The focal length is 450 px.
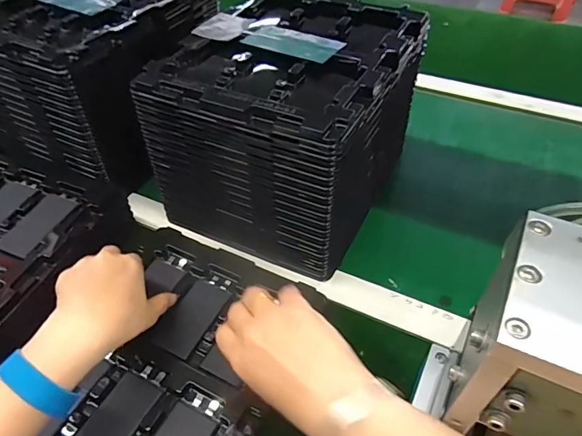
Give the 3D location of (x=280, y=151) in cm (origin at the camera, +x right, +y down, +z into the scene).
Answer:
(-1.0, -5.9, 40.1)

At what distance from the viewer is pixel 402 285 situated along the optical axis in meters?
0.49

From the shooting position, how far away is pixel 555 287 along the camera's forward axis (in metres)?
0.20

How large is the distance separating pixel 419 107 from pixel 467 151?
3.87 inches

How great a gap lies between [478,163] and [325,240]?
12.00 inches

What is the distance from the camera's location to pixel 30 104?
1.676 feet

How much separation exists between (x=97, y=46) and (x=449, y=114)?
490 millimetres

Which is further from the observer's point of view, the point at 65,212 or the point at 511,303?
the point at 65,212

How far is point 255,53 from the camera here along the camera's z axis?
472 millimetres

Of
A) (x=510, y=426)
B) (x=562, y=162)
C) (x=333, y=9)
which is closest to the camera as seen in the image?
(x=510, y=426)

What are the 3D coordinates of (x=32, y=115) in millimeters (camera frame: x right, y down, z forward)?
(-301, -119, 519)

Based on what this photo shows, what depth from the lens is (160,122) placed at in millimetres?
446

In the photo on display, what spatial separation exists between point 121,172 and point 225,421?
1.105ft

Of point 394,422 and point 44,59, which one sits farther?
point 44,59

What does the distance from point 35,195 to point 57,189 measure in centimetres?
2.4

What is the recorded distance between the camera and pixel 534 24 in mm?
917

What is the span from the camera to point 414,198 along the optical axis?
57.0cm

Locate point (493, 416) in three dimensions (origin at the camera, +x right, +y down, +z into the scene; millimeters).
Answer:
(96, 95, 215)

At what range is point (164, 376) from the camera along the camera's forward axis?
404 millimetres

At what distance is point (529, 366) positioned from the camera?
0.18m

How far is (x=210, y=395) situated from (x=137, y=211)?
254mm

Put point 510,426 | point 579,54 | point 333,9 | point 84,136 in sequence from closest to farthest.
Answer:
1. point 510,426
2. point 84,136
3. point 333,9
4. point 579,54

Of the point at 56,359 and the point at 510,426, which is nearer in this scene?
the point at 510,426
